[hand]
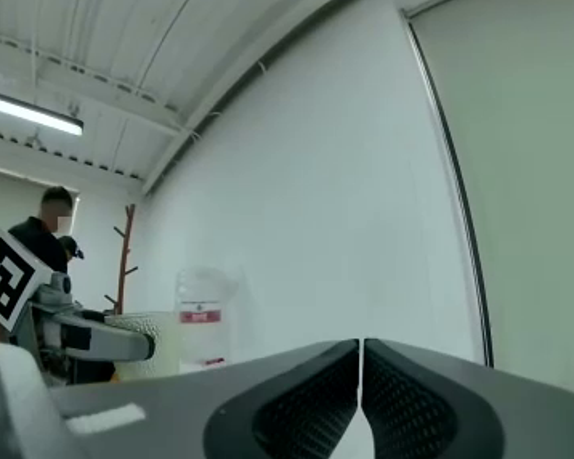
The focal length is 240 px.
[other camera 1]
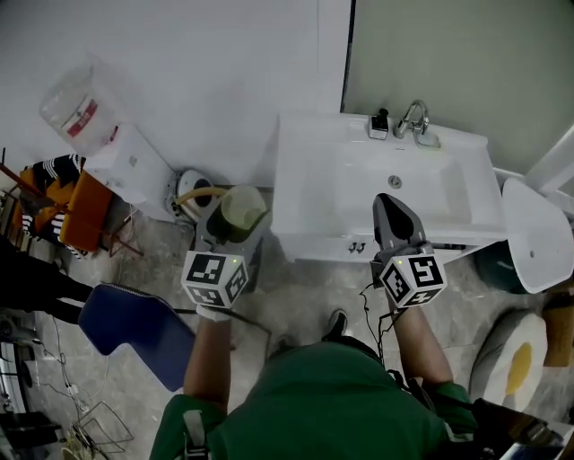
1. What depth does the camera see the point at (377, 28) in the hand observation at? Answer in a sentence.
From where the picture was taken, the point at (377, 28) in the hand observation is about 947 mm away.
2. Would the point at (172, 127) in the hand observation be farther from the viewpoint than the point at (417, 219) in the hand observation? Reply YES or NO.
YES
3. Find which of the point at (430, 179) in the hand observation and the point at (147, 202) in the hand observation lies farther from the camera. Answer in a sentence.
Comparing how far the point at (430, 179) in the hand observation and the point at (147, 202) in the hand observation are from the camera, the farther is the point at (147, 202) in the hand observation.
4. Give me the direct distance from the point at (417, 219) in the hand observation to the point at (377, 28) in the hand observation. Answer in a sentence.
The segment joining the point at (417, 219) in the hand observation and the point at (377, 28) in the hand observation has a length of 1031 mm.
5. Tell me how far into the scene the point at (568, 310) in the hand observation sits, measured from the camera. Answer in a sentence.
The distance between the lens and the point at (568, 310) in the hand observation is 358 mm.
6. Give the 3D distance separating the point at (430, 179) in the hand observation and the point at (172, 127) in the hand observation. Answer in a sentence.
Going straight from the point at (430, 179) in the hand observation to the point at (172, 127) in the hand observation covers 2688 mm.
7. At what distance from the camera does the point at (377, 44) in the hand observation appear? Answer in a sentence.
The picture puts the point at (377, 44) in the hand observation at a depth of 928 mm.
